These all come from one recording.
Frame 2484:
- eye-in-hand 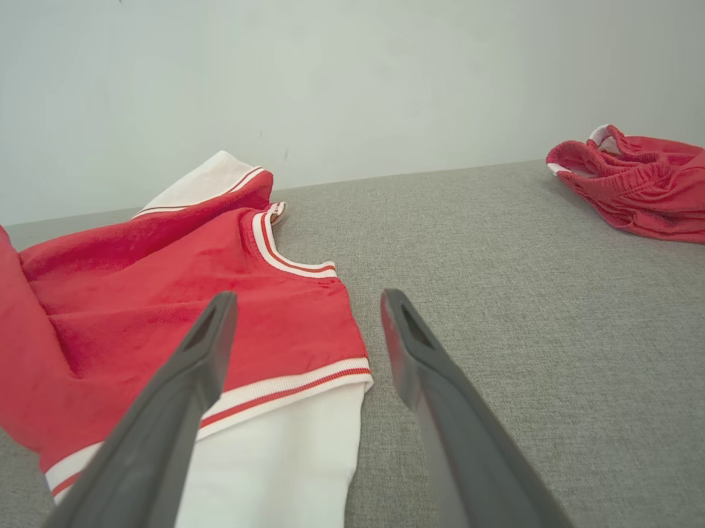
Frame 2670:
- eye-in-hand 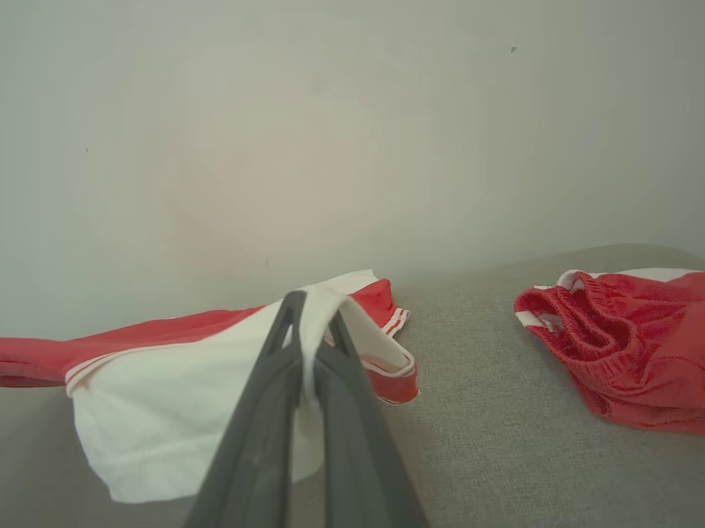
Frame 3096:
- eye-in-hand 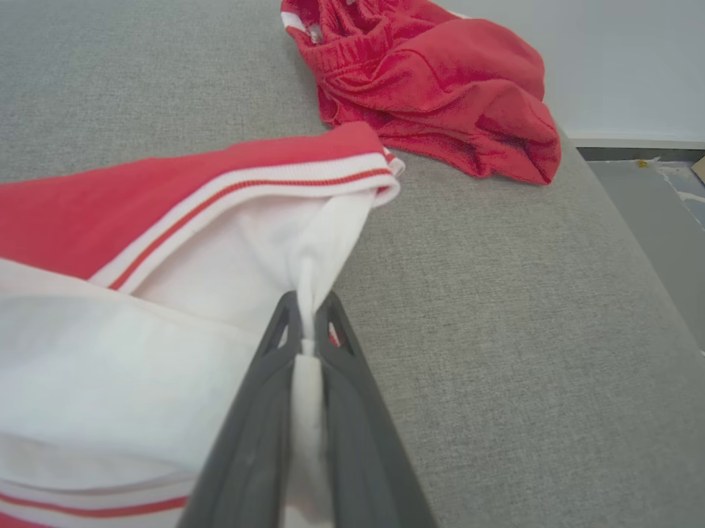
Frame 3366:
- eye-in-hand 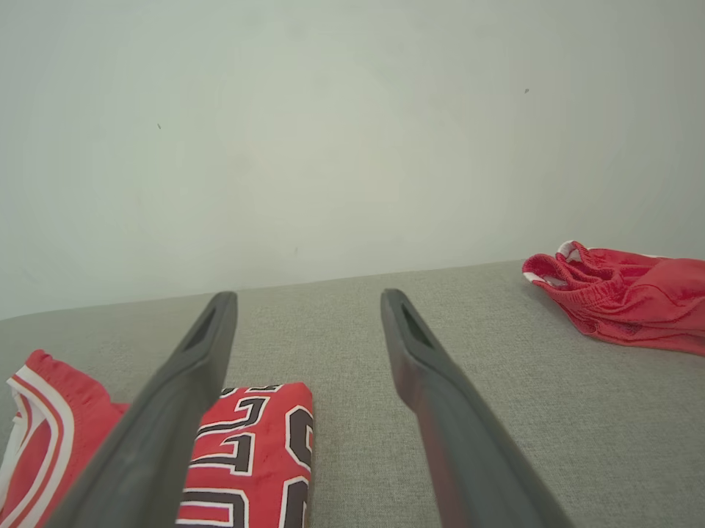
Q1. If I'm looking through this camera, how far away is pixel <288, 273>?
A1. ~67.4 cm.

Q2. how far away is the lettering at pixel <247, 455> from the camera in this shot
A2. ~19.5 cm.

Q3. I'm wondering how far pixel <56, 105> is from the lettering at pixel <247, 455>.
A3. ~70.7 cm.

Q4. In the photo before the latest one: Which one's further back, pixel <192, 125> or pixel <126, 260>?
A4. Pixel <192, 125>.

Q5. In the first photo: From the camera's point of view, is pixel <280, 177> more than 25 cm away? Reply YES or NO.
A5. YES.

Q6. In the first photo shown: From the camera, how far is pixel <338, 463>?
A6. ~14.7 cm.

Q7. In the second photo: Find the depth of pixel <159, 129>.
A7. ~48.3 cm.

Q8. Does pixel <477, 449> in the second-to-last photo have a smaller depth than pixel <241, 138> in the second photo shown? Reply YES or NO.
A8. YES.

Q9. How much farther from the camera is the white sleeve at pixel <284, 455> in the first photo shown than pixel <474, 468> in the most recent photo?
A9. 9.2 cm.

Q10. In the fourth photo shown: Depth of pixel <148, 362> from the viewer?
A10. ~34.2 cm.

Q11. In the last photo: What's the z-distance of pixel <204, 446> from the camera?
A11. ~20.1 cm.

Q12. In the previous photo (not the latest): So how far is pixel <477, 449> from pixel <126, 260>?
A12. ~16.3 cm.

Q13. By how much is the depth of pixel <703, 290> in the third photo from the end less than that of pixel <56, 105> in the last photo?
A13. 31.0 cm.

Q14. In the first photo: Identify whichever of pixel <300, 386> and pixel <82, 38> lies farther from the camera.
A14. Pixel <82, 38>.

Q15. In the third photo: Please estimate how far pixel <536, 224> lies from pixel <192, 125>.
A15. ~20.3 cm.

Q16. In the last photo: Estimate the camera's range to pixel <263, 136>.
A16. ~59.2 cm.

